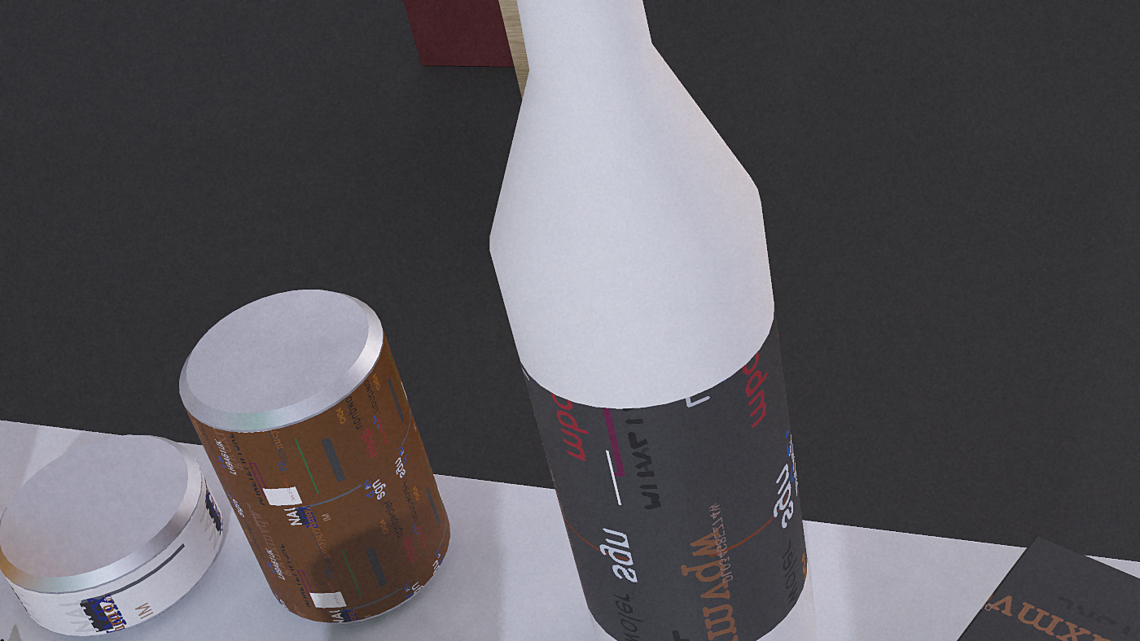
In this photo, of the surface at (755, 529) and the surface at (418, 509), the one closer to the camera is the surface at (755, 529).
The camera's distance to the can at pixel (110, 535) comes out to 22.7 inches.
Straight-line distance, the can at pixel (110, 535) to the surface at (413, 566): 4.8 inches.
Looking through the camera, the surface at (629, 469) is about 16.6 inches away.
From the viewpoint, the surface at (75, 237) is farther than the surface at (785, 323) by approximately 18.9 inches.
The surface at (922, 132) lies at roughly 84.5 inches from the camera.
The distance from the camera to the surface at (413, 566) is 22.0 inches.
